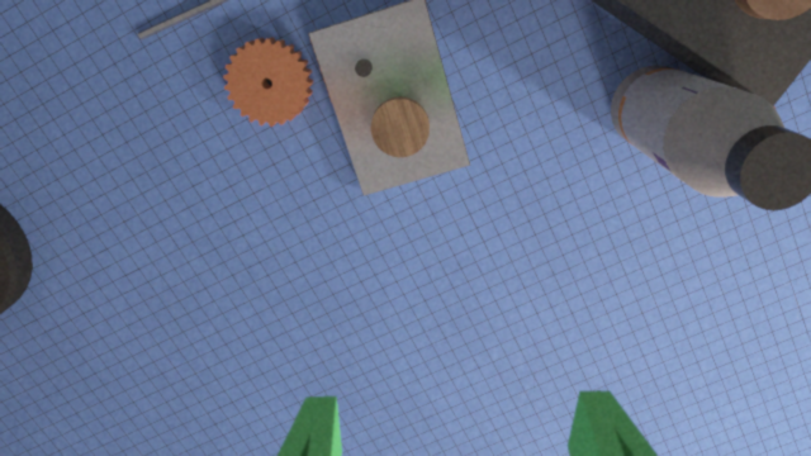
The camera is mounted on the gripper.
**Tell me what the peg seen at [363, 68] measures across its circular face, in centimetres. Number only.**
1

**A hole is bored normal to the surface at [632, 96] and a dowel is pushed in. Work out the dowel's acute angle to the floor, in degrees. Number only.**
0

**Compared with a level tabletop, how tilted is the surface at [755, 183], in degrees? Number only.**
0

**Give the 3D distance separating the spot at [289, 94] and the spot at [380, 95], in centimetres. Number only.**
5

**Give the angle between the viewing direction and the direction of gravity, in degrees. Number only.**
20

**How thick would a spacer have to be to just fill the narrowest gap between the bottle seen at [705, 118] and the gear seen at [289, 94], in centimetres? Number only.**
17

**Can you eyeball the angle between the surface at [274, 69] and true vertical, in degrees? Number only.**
90

